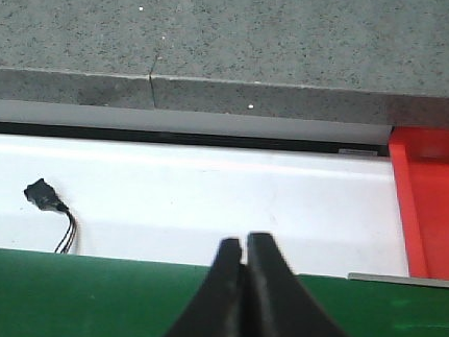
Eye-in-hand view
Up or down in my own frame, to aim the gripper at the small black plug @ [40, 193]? down
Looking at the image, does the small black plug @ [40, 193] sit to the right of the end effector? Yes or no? No
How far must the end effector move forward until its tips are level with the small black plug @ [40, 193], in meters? 0.328
